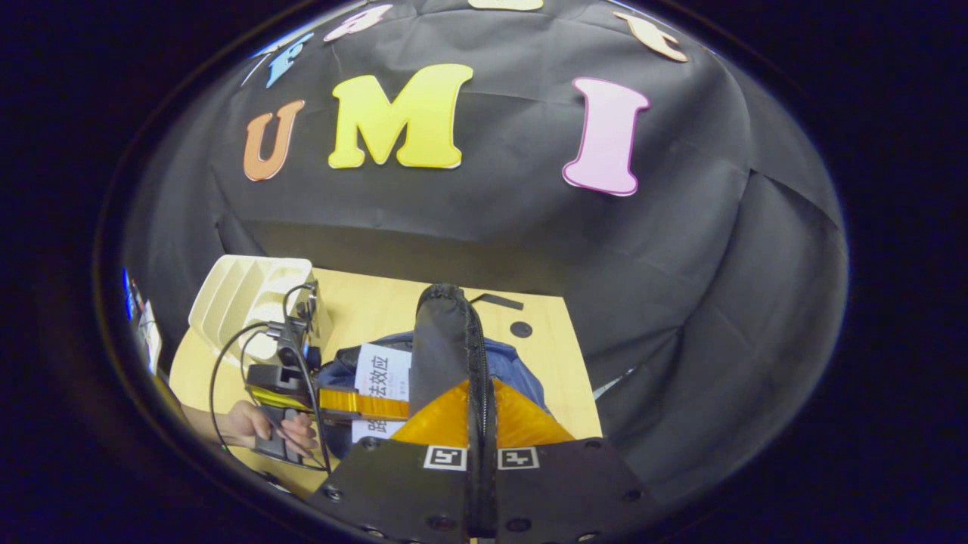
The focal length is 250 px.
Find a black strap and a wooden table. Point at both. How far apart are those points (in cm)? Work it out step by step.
Black strap: pixel (494, 301), depth: about 67.8 cm
Wooden table: pixel (370, 302), depth: about 63.1 cm
Gap in the image plane: about 33.7 cm
Depth gap = 67.8 - 63.1 = 4.7 cm
Straight-line distance = sqrt(gap in the image plane^2 + depth gap^2) = sqrt(33.7^2 + 4.7^2) = 34.0 cm
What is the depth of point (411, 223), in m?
0.57
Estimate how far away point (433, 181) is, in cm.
49.8
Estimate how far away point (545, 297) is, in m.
0.71
